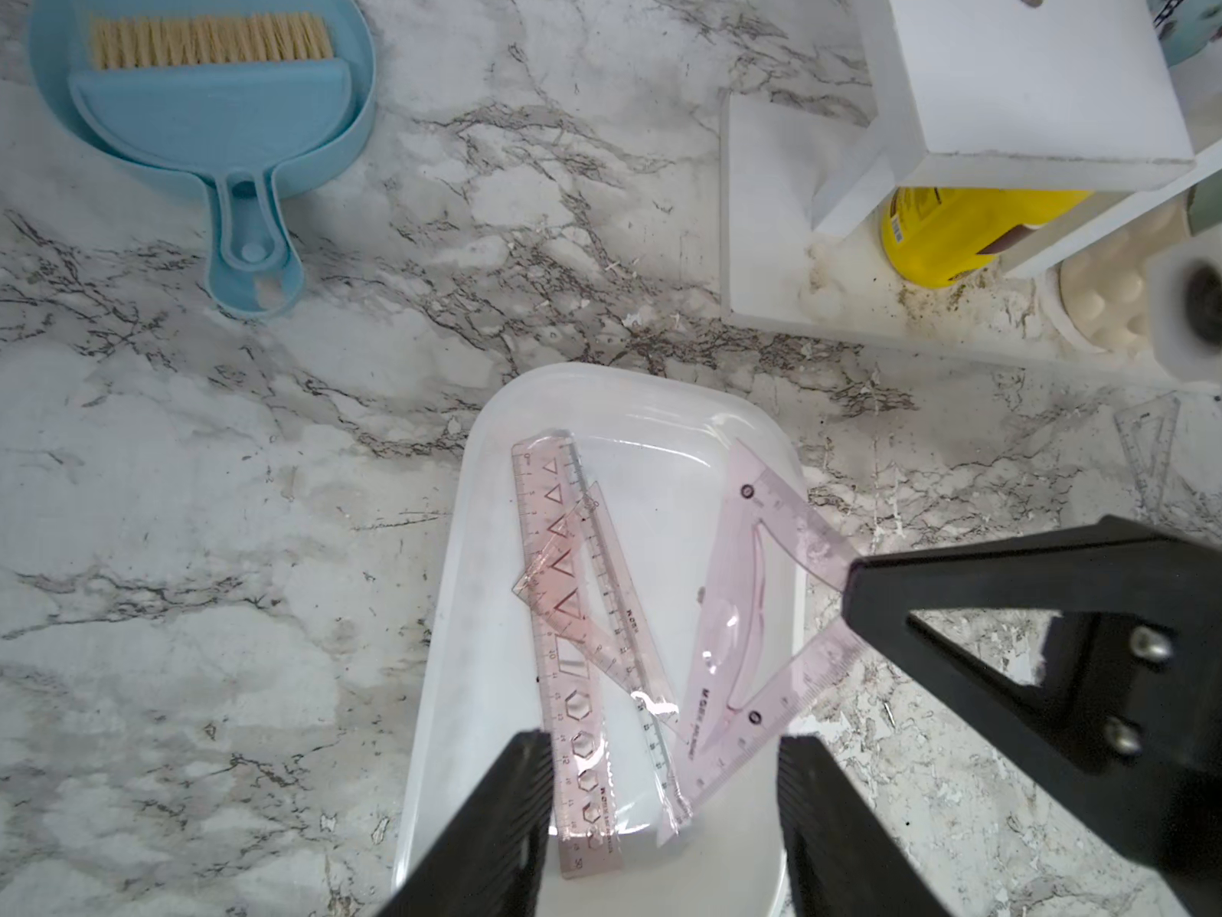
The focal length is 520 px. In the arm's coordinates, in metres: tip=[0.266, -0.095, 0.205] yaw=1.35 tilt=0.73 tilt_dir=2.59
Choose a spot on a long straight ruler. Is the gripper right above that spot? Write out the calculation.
Long straight ruler: pixel (570, 628)
Spot straight below the gripper: (563, 645)
Error right in the picture: about 0.002 m
Error up in the picture: about 0.008 m
Picture right, in the arm's axes = (cos(yaw), sin(yaw)) = (cos(1.35), sin(1.35)) = (0.219, 0.976)
Picture up, in the arm's axes = (-sin(yaw), cos(yaw)) = (-0.976, 0.219)
Move = error right * picture right + error up * picture up = 0.002 * (0.219, 0.976) + 0.008 * (-0.976, 0.219) = (-0.007, 0.004) m
New position = tip + move = (0.266, -0.095) + (-0.007, 0.004) = (0.259, -0.091) m
Distance to move = sqrt((-0.007)^2 + 0.004^2) = 0.008 m
Lined up (within 0.02 m)? 0.008 < 0.02, so yes
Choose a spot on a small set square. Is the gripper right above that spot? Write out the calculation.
Small set square: pixel (598, 587)
Spot straight below the gripper: (563, 645)
Error right in the picture: about 0.017 m
Error up in the picture: about 0.027 m
Picture right, in the arm's axes = (cos(yaw), sin(yaw)) = (cos(1.35), sin(1.35)) = (0.219, 0.976)
Picture up, in the arm's axes = (-sin(yaw), cos(yaw)) = (-0.976, 0.219)
Move = error right * picture right + error up * picture up = 0.017 * (0.219, 0.976) + 0.027 * (-0.976, 0.219) = (-0.023, 0.023) m
New position = tip + move = (0.266, -0.095) + (-0.023, 0.023) = (0.243, -0.072) m
Distance to move = sqrt((-0.023)^2 + 0.023^2) = 0.033 m
Lined up (within 0.02 m)? 0.033 >= 0.02, so no
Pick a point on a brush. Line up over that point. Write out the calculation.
Brush: pixel (200, 100)
Spot straight below the gripper: (563, 645)
Error right in the picture: about -0.192 m
Error up in the picture: about 0.253 m
Picture right, in the arm's axes = (cos(yaw), sin(yaw)) = (cos(1.35), sin(1.35)) = (0.219, 0.976)
Picture up, in the arm's axes = (-sin(yaw), cos(yaw)) = (-0.976, 0.219)
Move = error right * picture right + error up * picture up = -0.192 * (0.219, 0.976) + 0.253 * (-0.976, 0.219) = (-0.289, -0.132) m
New position = tip + move = (0.266, -0.095) + (-0.289, -0.132) = (-0.023, -0.227) m
Distance to move = sqrt((-0.289)^2 + (-0.132)^2) = 0.318 m
Lined up to begin with (within 0.02 m)? 0.318 >= 0.02, so no
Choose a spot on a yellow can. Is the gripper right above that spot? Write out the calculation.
Yellow can: pixel (955, 236)
Spot straight below the gripper: (563, 645)
Error right in the picture: about 0.219 m
Error up in the picture: about 0.222 m
Picture right, in the arm's axes = (cos(yaw), sin(yaw)) = (cos(1.35), sin(1.35)) = (0.219, 0.976)
Picture up, in the arm's axes = (-sin(yaw), cos(yaw)) = (-0.976, 0.219)
Move = error right * picture right + error up * picture up = 0.219 * (0.219, 0.976) + 0.222 * (-0.976, 0.219) = (-0.169, 0.262) m
New position = tip + move = (0.266, -0.095) + (-0.169, 0.262) = (0.097, 0.167) m
Distance to move = sqrt((-0.169)^2 + 0.262^2) = 0.312 m
Lined up (within 0.02 m)? 0.312 >= 0.02, so no
